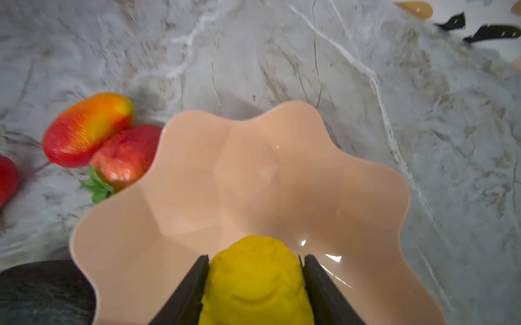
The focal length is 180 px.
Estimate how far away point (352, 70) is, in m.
0.240
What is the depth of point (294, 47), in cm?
23.9
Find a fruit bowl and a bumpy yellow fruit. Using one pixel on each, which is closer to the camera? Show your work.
Fruit bowl: at (261, 176), depth: about 18.5 cm
Bumpy yellow fruit: at (256, 292), depth: about 7.3 cm
Compare the depths: 7.3 < 18.5
Closer: bumpy yellow fruit
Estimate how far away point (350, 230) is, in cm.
17.1
